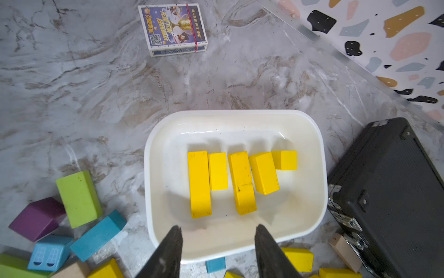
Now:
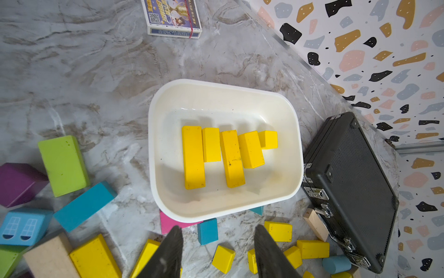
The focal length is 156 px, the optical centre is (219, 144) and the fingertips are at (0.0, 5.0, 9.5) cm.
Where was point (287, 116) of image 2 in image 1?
[309, 132]
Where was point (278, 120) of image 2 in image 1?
[298, 137]
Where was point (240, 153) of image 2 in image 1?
[251, 176]
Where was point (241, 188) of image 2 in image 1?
[252, 214]
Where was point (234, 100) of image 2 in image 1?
[244, 120]
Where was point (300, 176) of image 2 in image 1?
[325, 203]
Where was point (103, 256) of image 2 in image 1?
out of view
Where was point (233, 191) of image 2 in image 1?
[244, 217]
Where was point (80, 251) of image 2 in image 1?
[95, 275]
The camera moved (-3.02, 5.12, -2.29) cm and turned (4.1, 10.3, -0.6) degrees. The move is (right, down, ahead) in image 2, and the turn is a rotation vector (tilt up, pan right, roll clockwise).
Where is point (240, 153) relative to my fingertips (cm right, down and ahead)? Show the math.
Match in image 1: (251, 176)
Lens distortion: small
With the camera's turn undone = (251, 176) rotated by (-4.1, -10.3, 0.6) degrees = (222, 187)
Disparity in y = 187 - 153 = 34 px
Pixels from centre = 187 - 144 = 43 px
Depth = (focal length × move down - pixels from centre × move ahead) / disparity = (156 × 5.12 - 43 × (-2.29)) / 34 = (798.72 - (-98.47)) / 34 = 897.19 / 34 = 26.4 cm
Right of the camera ≈ 3.5 cm
Down from the camera ≈ 1.3 cm
Offset = (right, down, depth) - fingertips = (3.5, 1.3, 26.4) - (0.0, 5.0, 9.5) = (3.5, -3.7, 16.9) cm
Would the fingertips close on that exact spot? no
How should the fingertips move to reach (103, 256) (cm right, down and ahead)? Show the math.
Match in image 1: out of view, so can't triangulate
Estimated depth ≈ 18.1 cm
Right of the camera ≈ -13.6 cm
Down from the camera ≈ 12.2 cm
Offset = (right, down, depth) - fingertips = (-13.6, 12.2, 18.1) - (0.0, 5.0, 9.5) = (-13.6, 7.2, 8.6) cm
Would the fingertips close on that exact spot? no
